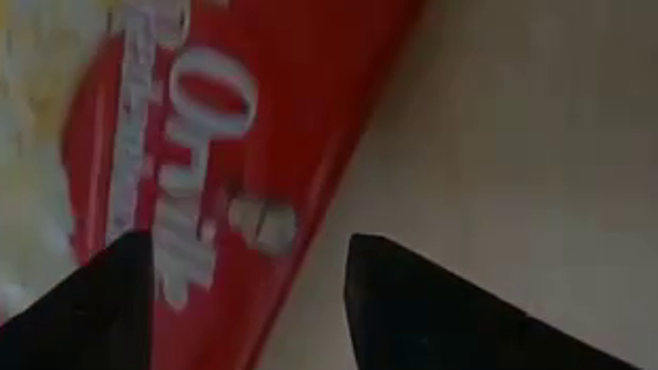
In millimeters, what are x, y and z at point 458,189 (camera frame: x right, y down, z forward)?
(19, 0, 113)

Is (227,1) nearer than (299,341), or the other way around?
(227,1)

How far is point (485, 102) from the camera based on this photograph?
10.7 centimetres

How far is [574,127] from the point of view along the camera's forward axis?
0.105 metres

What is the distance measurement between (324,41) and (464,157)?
29mm

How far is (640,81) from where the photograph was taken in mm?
101

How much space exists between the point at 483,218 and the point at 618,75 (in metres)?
0.028

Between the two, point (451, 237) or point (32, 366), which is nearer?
point (32, 366)

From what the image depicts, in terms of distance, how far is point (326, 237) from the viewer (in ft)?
0.402

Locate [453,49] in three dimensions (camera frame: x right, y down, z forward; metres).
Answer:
(0.018, -0.020, 0.106)

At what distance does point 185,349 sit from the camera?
12.4cm

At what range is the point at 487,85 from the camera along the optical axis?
106 millimetres

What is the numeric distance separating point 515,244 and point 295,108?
4.0 cm

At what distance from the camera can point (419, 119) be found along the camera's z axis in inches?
4.37

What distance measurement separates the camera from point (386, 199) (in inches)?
4.58

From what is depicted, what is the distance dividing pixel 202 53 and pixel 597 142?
58mm

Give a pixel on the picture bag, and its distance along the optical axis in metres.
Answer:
(128, 121), 0.109 metres

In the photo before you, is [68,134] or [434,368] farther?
[68,134]
